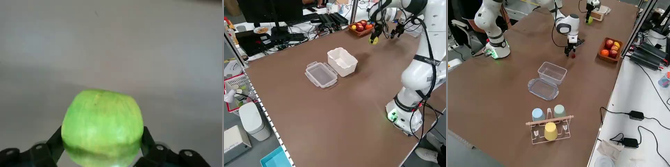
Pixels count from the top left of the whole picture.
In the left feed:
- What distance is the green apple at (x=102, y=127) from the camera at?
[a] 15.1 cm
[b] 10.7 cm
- b
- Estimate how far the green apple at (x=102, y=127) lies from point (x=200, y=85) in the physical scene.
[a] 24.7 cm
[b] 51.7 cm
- a
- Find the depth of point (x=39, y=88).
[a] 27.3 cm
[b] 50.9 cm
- a
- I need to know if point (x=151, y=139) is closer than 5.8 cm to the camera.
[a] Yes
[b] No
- b
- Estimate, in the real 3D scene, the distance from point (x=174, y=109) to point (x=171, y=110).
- 0.7 cm.
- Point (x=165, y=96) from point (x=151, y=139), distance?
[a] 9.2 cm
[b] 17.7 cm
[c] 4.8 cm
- b
